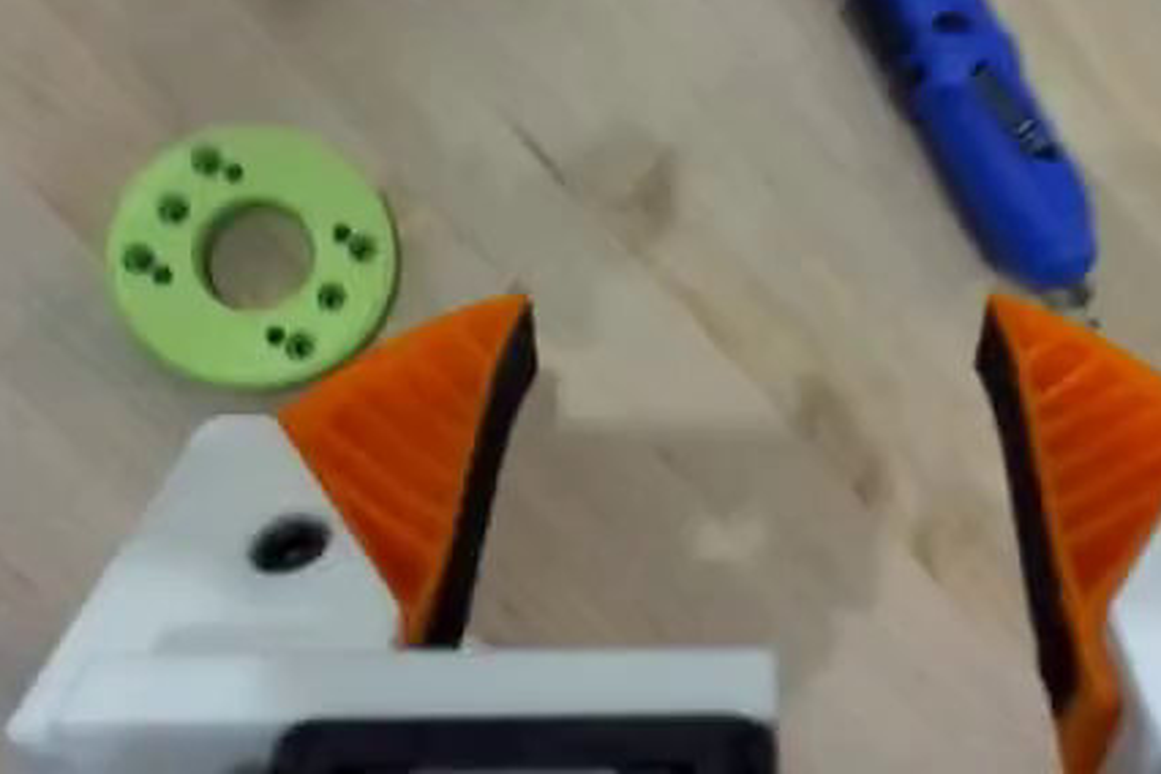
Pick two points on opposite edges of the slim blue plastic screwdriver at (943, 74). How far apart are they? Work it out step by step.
Actual size ≈ 4.8 cm
Endpoints: (898, 98), (1011, 39)
Size in pixels = √((1011 − 898)² + (98 − 39)²) = 127 px
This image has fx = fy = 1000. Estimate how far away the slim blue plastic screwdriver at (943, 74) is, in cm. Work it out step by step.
Distance = focal length × actual size ÷ size in pixels = 1000 × 4.8 ÷ 127 = 37.8 cm
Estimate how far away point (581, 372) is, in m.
0.370
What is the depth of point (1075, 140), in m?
0.438
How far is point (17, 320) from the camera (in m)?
0.323
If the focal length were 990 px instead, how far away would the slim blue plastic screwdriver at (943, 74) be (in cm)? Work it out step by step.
Distance = focal length × actual size ÷ size in pixels = 990 × 4.8 ÷ 127 = 37.4 cm
